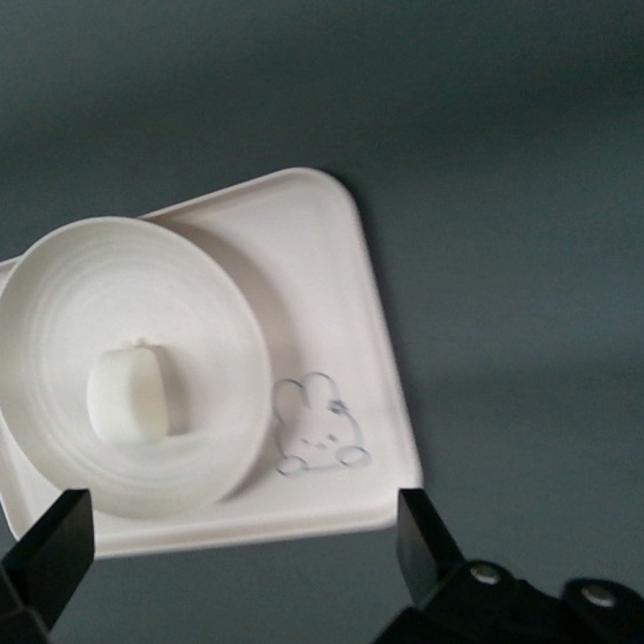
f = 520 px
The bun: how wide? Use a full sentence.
The breadth of the bun is about 4.9 cm.
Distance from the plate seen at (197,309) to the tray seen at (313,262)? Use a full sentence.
A string stretched from the tray to the plate would measure 8.0 cm.
